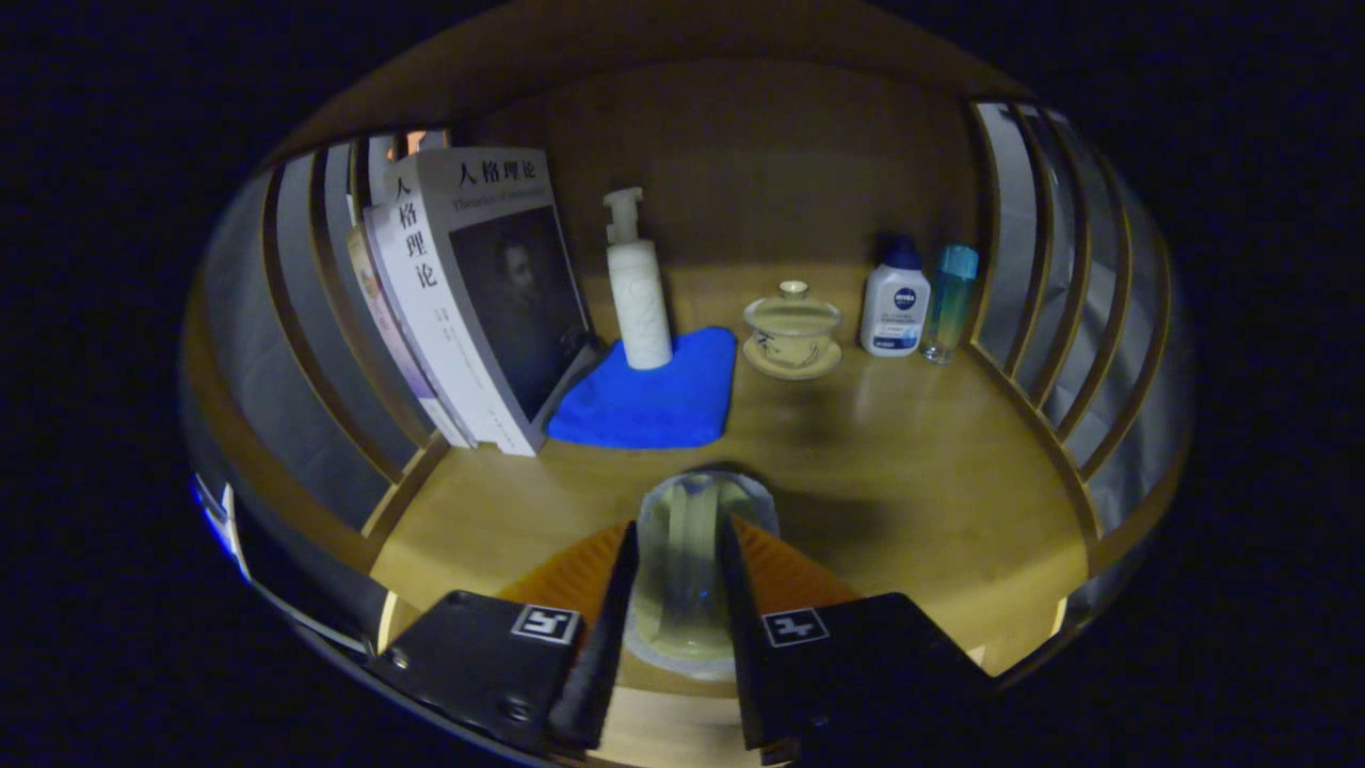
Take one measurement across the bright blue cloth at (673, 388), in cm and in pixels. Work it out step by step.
True size: about 12.5 cm
Endpoints: (574, 388), (731, 388)
Apparent size = 731 - 574 = 157 px
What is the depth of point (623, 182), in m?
0.253
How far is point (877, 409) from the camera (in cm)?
23.8
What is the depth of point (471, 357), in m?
0.191
